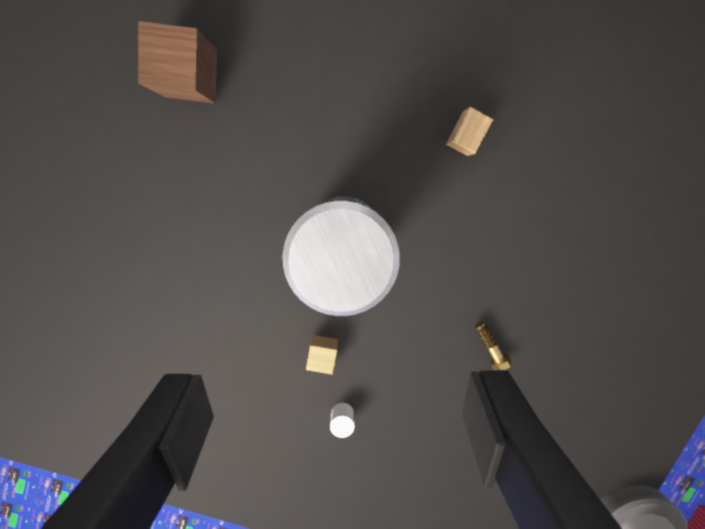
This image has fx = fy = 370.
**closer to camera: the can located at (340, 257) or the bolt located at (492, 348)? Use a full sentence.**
Checking the can located at (340, 257) against the bolt located at (492, 348), the one with less depth is the can.

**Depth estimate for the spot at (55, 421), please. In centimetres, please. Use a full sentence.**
The spot at (55, 421) has a depth from the camera of 35.7 centimeters.

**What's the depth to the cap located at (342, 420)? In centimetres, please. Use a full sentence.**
The camera is separated from the cap located at (342, 420) by 33.5 centimeters.

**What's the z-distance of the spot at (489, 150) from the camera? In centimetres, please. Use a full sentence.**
Looking through the camera, the spot at (489, 150) is about 31.0 centimeters away.

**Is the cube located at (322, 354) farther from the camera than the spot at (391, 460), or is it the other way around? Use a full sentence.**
Between the cube located at (322, 354) and the spot at (391, 460), the more distant from the lens is the spot at (391, 460).

